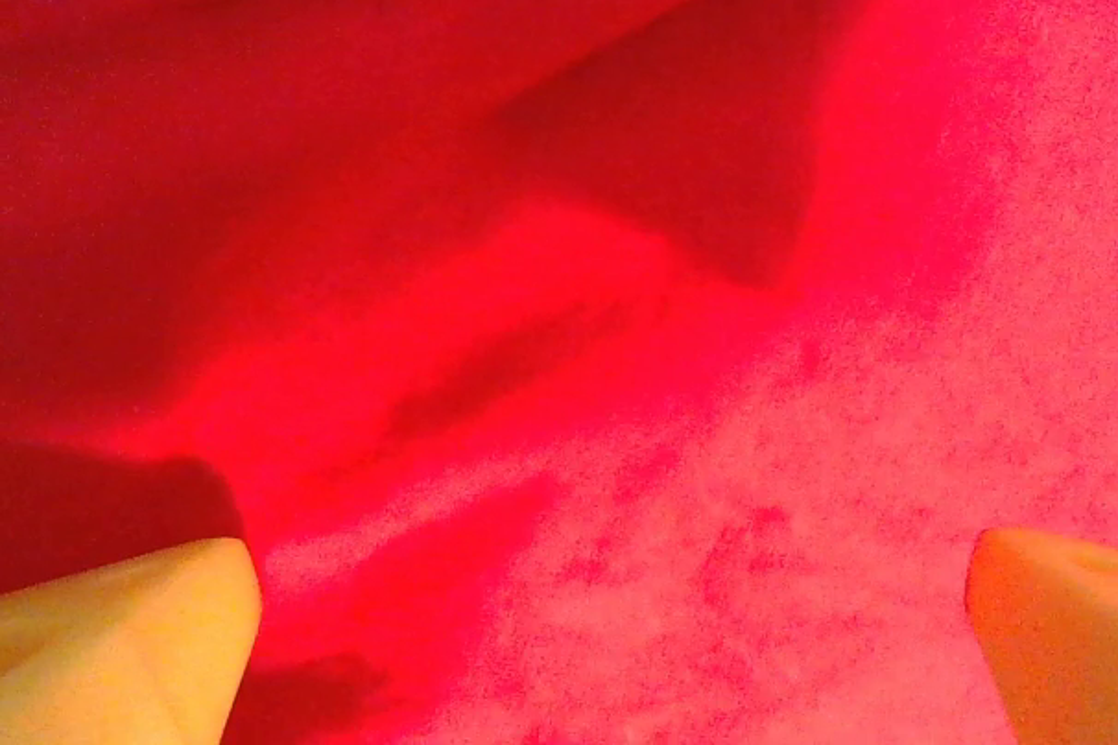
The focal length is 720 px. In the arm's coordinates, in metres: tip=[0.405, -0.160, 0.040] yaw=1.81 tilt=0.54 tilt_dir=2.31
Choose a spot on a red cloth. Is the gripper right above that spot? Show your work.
Red cloth: at (609, 377)
Going straight down, the gripper lands at: (546, 501)
Gap right in the picture ≈ 0.011 m
Gap up in the picture ≈ 0.019 m
Picture right, in the arm's axes = (cos(yaw), sin(yaw)) = (cos(1.81), sin(1.81)) = (-0.237, 0.972)
Picture up, in the arm's axes = (-sin(yaw), cos(yaw)) = (-0.972, -0.237)
Move = gap right * picture right + gap up * picture up = 0.011 * (-0.237, 0.972) + 0.019 * (-0.972, -0.237) = (-0.021, 0.006) m
Goal = tip + move = (0.405, -0.160) + (-0.021, 0.006) = (0.384, -0.154) m
Length of the move = sqrt((-0.021)^2 + 0.006^2) = 0.022 m
Lined up (within 0.02 m)? 0.022 >= 0.02, so no
